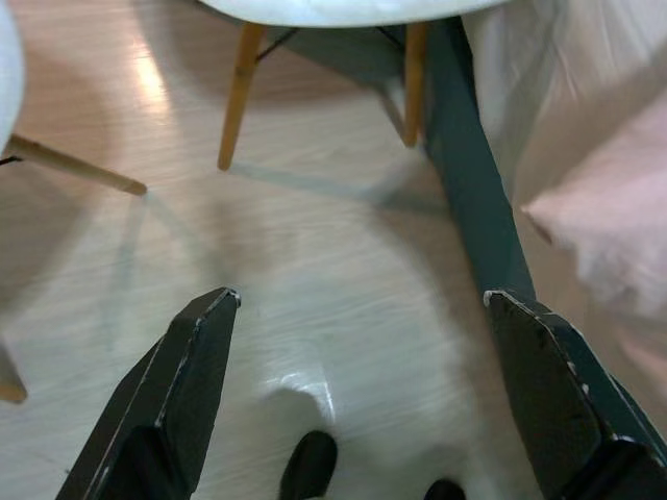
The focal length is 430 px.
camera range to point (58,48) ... 81.1 cm
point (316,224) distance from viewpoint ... 77.3 cm
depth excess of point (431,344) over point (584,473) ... 66.4 cm
